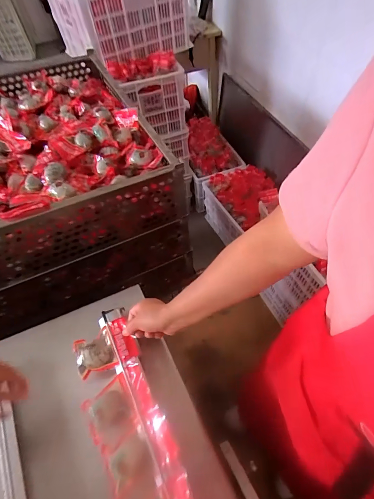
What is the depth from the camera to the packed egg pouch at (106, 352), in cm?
56.9
